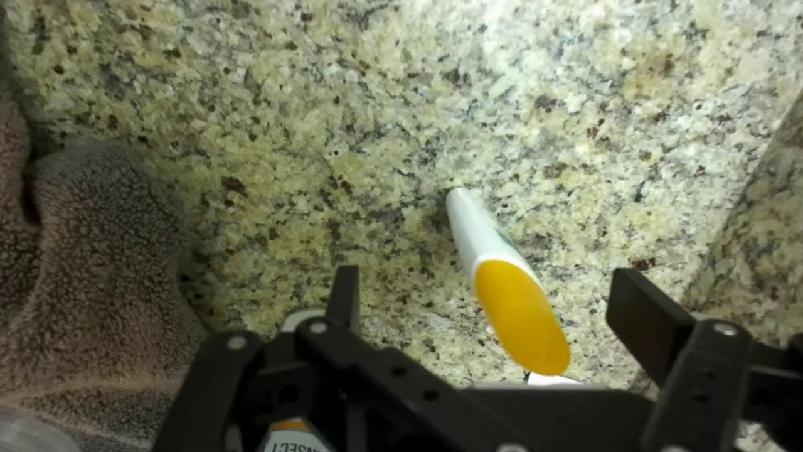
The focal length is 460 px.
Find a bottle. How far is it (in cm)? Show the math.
Location: (505, 286)
Opposite edges: (477, 295), (531, 269)
Size in the image = sqrt((531 - 477)**2 + (295 - 269)**2) = 60 px
Physical size ~ 2.3 cm
Depth = focal length * physical size / size in the image = 460 * 2.3 / 60 = 17.6 cm
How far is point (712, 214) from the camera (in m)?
0.26
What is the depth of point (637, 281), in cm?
14.4
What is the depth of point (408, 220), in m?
0.26
